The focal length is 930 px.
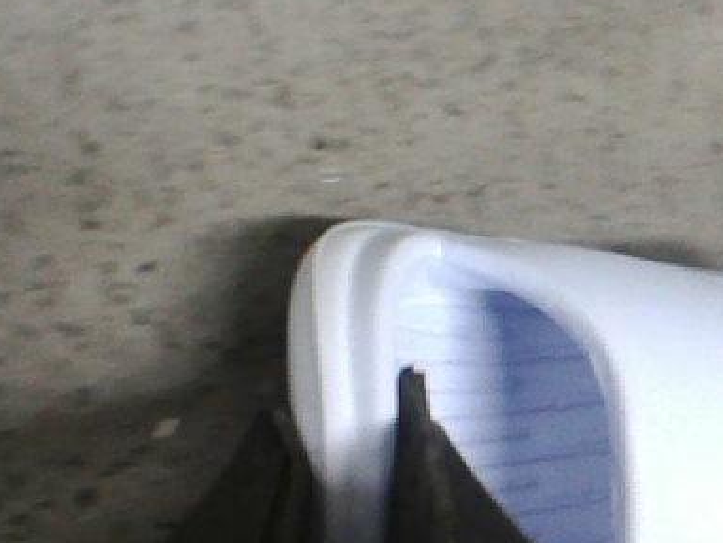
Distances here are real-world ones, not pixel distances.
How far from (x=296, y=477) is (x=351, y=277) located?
3.7 cm

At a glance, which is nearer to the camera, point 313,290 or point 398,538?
point 398,538

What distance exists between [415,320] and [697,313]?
5.6cm

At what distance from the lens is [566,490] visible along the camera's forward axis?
0.163 meters

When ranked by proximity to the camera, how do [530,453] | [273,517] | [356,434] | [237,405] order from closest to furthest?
[273,517] < [356,434] < [237,405] < [530,453]

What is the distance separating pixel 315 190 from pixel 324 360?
0.041 m

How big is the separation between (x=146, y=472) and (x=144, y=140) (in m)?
0.048

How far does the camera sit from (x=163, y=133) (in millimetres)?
139

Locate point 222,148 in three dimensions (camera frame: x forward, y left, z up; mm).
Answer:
(145, 22, 19)

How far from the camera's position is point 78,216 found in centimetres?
12.9

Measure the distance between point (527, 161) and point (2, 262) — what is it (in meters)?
0.104

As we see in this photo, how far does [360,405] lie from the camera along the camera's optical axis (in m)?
0.120

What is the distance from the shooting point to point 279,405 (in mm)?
143

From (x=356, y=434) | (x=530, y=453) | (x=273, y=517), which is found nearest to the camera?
(x=273, y=517)

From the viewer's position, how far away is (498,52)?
0.185 metres

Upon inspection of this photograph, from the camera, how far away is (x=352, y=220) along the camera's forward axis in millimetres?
157

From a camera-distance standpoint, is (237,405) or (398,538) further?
(237,405)

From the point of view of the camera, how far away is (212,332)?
0.139m

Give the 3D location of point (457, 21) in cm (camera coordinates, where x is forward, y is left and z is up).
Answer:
(18.0, -1.8, 4.8)

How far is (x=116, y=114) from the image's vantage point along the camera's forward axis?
13.5 centimetres

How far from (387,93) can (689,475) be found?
0.084m

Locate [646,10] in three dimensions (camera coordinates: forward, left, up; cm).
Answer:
(21.7, -6.6, 6.1)

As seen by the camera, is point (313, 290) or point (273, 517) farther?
point (313, 290)
